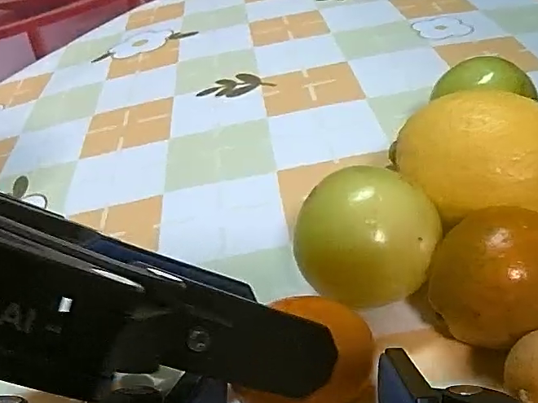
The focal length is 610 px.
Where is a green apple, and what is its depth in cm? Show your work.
Position in the image: (368, 229)
Edges: (298, 212), (430, 259)
Apparent span = sqrt((430 - 298)^2 + (259 - 212)^2) = 140 px
Physical span: about 4.5 cm
Depth = focal length * physical span / apparent span = 610 * 4.5 / 140 = 19.6 cm
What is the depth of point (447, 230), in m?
0.198
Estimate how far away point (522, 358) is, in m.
0.151
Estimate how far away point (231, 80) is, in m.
0.377
